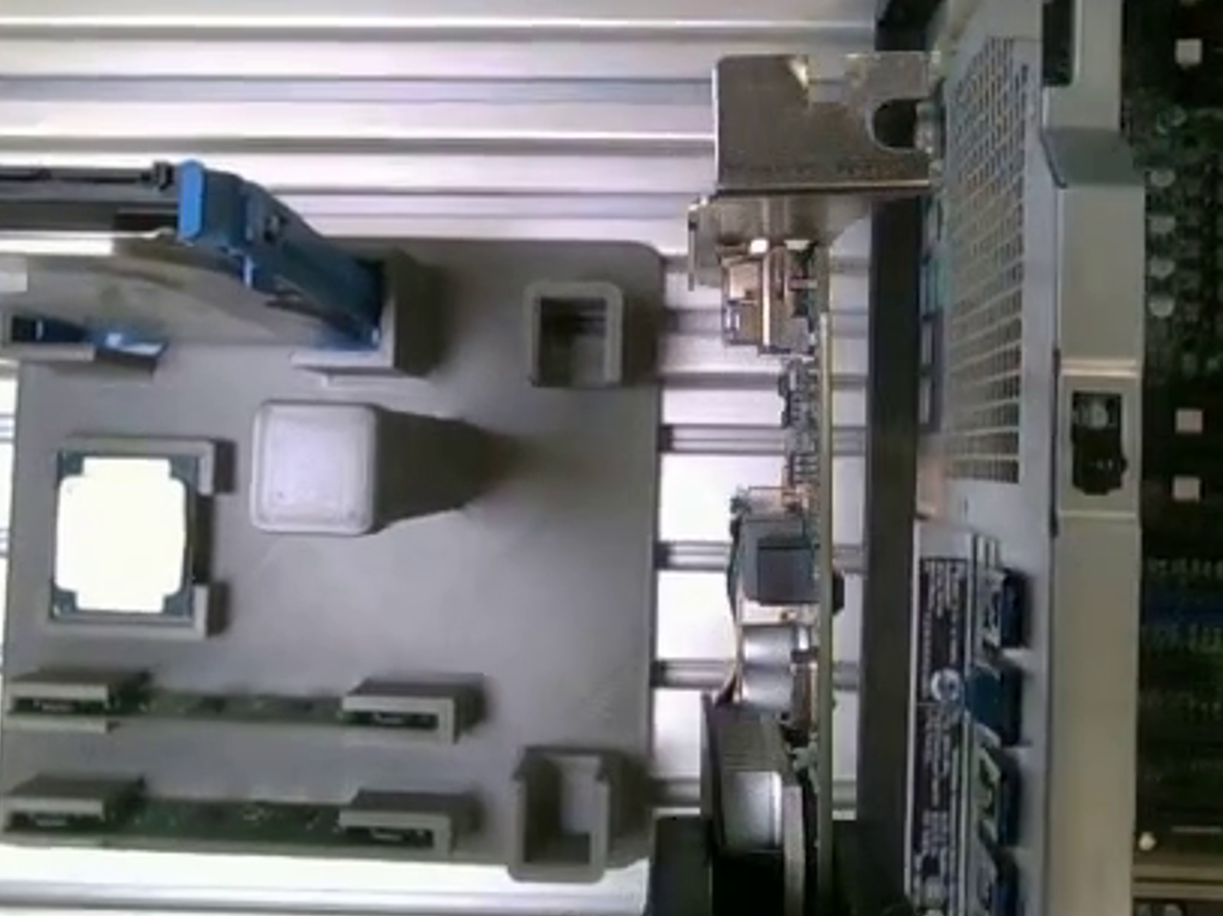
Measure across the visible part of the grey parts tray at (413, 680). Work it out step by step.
True span ≈ 21.3 cm
Edge pixels: (13, 537), (652, 564)
Span in the image = √((652 − 13)² + (564 − 537)²) = 640 px
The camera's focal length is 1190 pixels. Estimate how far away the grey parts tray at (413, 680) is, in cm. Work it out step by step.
Distance = focal length × true span / span in the image = 1190 × 21.3 / 640 = 39.6 cm
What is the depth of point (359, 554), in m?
0.387
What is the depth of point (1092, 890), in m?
0.223
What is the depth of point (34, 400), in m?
0.395
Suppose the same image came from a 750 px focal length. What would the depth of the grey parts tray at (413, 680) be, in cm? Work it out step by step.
Distance = focal length × true span / span in the image = 750 × 21.3 / 640 = 25.0 cm
